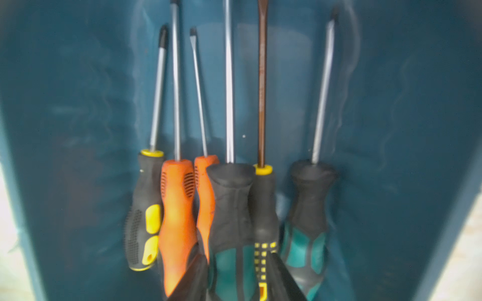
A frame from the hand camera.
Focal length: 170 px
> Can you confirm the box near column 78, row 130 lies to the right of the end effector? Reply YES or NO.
NO
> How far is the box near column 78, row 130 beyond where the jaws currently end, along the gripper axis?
1.6cm
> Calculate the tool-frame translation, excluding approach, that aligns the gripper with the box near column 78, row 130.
left: 7.9cm, up: 6.3cm
